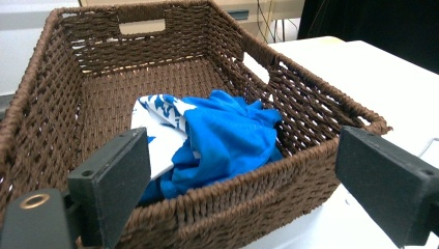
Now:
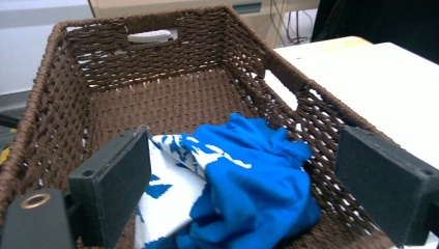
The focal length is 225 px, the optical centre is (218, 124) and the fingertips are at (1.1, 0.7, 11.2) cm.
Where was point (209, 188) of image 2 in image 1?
[189, 140]
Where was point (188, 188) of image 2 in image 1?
[171, 140]
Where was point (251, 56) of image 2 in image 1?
[231, 42]
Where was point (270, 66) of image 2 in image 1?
[247, 48]
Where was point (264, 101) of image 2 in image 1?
[243, 80]
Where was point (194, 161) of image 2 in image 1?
[176, 115]
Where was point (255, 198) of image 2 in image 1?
[229, 145]
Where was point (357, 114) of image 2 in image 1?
[315, 75]
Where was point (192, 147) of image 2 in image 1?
[173, 100]
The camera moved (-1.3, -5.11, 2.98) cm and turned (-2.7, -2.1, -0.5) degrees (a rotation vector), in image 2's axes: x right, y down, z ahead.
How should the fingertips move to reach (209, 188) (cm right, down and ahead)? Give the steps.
Match in image 1: (189, 140)
Lens distortion: small
Without the rotation = (189, 140) rotated by (2.7, 2.1, 0.5) degrees = (197, 129)
Shift in y = 129 - 188 = -59 px
Pixels from centre = 129 - 124 = 5 px
Depth = (focal length * move down - pixels from centre * move ahead) / shift = (225 * (-5.11) - 5 * 2.98) / (-59) = (-1149.75 - 14.9) / (-59) = -1164.65 / (-59) = 19.7 cm
Right of the camera = (x - centre x) * depth / focal length = (209 - 218) * 19.7 / 225 = -0.8 cm
Down from the camera = (y - centre y) * depth / focal length = (188 - 124) * 19.7 / 225 = 5.6 cm
From the fingertips = (right, down, depth) - fingertips = (-0.8, 5.6, 19.7) - (1.1, 0.7, 11.2) = (-1.9, 4.9, 8.5) cm
Would the fingertips close on that exact spot? no
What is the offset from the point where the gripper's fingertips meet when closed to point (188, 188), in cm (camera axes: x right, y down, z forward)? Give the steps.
Match in image 1: (171, 140)
Lens distortion: small
Without the rotation = (171, 140) rotated by (2.7, 2.1, 0.5) degrees = (180, 129)
Shift in y = 129 - 188 = -59 px
Pixels from centre = 129 - 124 = 5 px
Depth = (focal length * move down - pixels from centre * move ahead) / shift = (225 * (-5.11) - 5 * 2.98) / (-59) = (-1149.75 - 14.9) / (-59) = -1164.65 / (-59) = 19.7 cm
Right of the camera = (x - centre x) * depth / focal length = (188 - 218) * 19.7 / 225 = -2.6 cm
Down from the camera = (y - centre y) * depth / focal length = (188 - 124) * 19.7 / 225 = 5.6 cm
From the fingertips = (right, down, depth) - fingertips = (-2.6, 5.6, 19.7) - (1.1, 0.7, 11.2) = (-3.7, 4.9, 8.5) cm
Would the fingertips close on that exact spot? no
